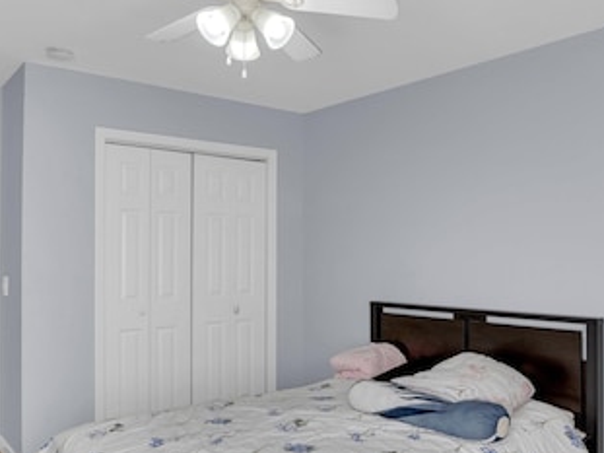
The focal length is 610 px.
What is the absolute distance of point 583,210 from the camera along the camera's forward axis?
3.07m

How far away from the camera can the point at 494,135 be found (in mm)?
3568

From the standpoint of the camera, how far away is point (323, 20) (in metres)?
3.14

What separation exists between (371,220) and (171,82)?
1664mm

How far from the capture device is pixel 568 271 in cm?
313

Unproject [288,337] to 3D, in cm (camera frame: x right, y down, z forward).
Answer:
(-9, 90, 501)

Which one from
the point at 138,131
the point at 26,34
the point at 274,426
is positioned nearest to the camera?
the point at 274,426

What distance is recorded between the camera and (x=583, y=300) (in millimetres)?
3055

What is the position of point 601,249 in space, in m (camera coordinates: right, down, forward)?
(1.54, 0.12, 2.98)

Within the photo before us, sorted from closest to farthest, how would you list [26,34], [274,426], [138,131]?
[274,426] → [26,34] → [138,131]

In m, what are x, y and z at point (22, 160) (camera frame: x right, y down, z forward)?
(-1.65, -0.39, 3.96)

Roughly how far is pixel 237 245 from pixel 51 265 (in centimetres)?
133

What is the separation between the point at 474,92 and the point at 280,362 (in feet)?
8.55

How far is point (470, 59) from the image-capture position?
362 centimetres

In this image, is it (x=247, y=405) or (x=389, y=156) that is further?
(x=389, y=156)

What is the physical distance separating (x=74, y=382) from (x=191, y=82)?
6.82ft

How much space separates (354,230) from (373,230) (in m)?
0.21

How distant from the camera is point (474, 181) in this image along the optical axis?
3.68 meters

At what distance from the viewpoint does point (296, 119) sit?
5.14m

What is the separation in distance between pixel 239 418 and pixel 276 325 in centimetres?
206

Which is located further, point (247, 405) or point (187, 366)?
point (187, 366)

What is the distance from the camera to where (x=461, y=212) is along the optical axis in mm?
3760

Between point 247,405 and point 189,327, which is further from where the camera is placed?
point 189,327
